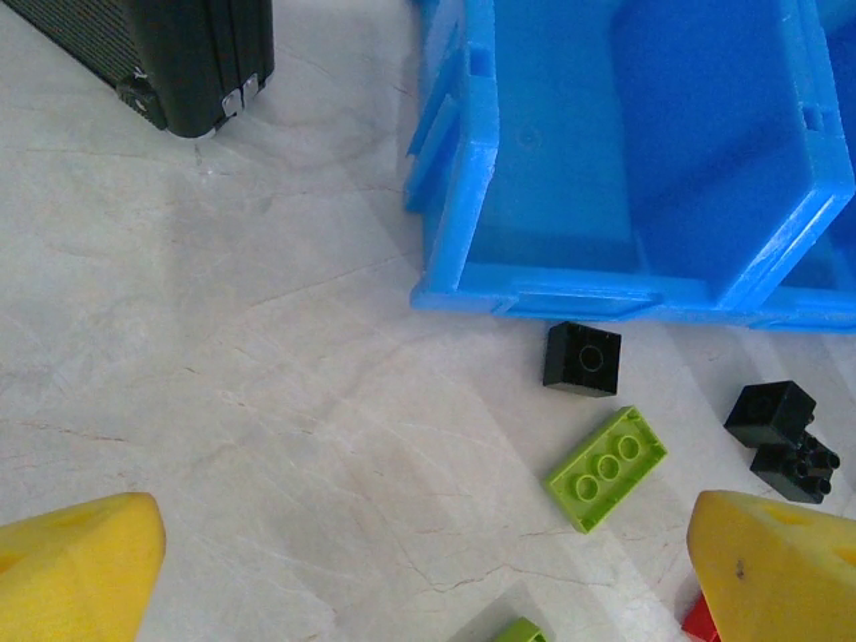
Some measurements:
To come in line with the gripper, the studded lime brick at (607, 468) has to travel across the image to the left.
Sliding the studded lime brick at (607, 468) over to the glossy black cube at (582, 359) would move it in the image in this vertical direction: up.
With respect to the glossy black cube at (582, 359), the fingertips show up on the left side of the frame.
